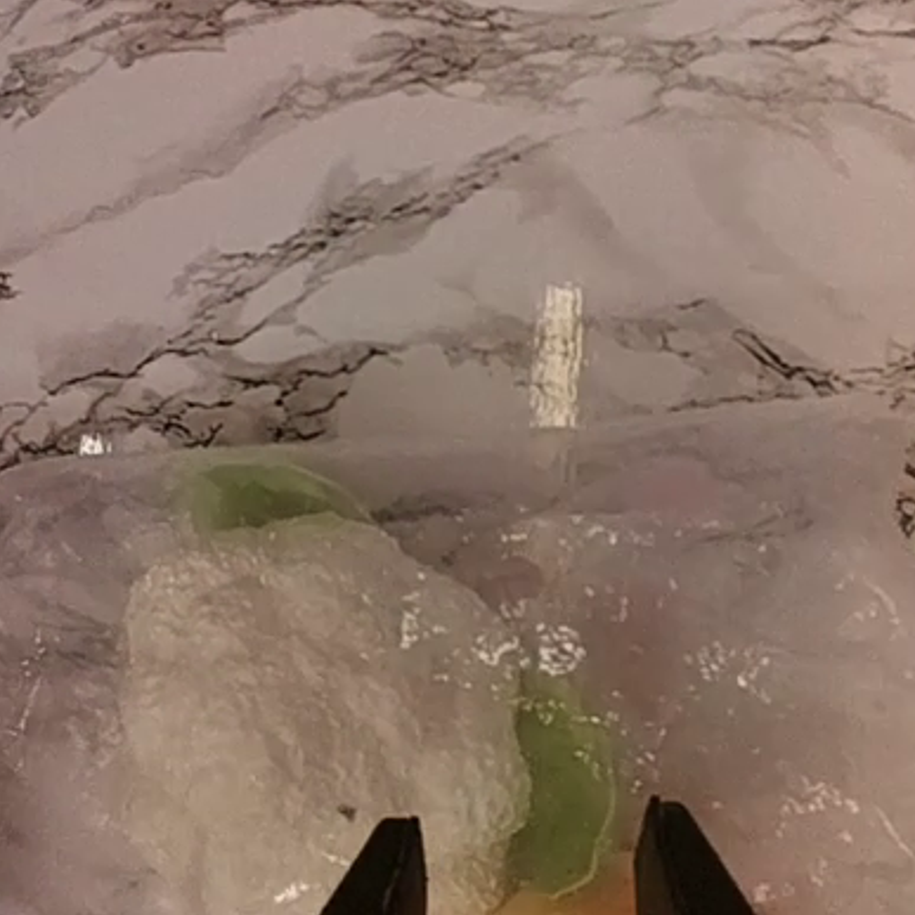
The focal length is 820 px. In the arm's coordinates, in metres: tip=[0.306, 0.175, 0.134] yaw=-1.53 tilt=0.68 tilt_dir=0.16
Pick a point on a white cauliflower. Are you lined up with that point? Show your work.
White cauliflower: pixel (306, 703)
Where the gripper would land if it went straight down: (565, 716)
Offset right in the picture ≈ -0.050 m
Offset up in the picture ≈ 0.010 m
Picture right, in the arm's axes = (cos(yaw), sin(yaw)) = (cos(-1.53), sin(-1.53)) = (0.041, -0.999)
Picture up, in the arm's axes = (-sin(yaw), cos(yaw)) = (0.999, 0.041)
Move = offset right · picture right + offset up · picture up = -0.050 · (0.041, -0.999) + 0.010 · (0.999, 0.041) = (0.008, 0.050) m
Goal = tip + move = (0.306, 0.175) + (0.008, 0.050) = (0.314, 0.225) m
Distance to move = √(0.008² + 0.050²) = 0.051 m
Lined up (within 0.02 m)? 0.051 ≥ 0.02, so no
